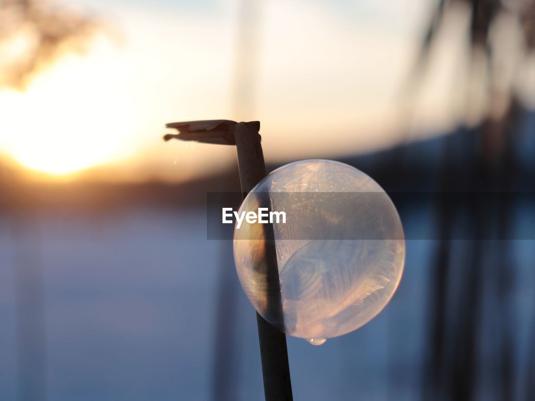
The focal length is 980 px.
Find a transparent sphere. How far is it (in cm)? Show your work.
Position in the image: (319, 249)
Endpoints: (315, 344), (323, 160)
Apparent size = sqrt((323 - 315)**2 + (344 - 160)**2) = 184 px
Real size ~ 5.0 cm
Distance = focal length * real size / apparent size = 980 * 5.0 / 184 = 26.6 cm
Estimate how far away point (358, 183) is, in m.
0.27
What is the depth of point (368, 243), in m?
0.27
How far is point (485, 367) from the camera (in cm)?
31.6
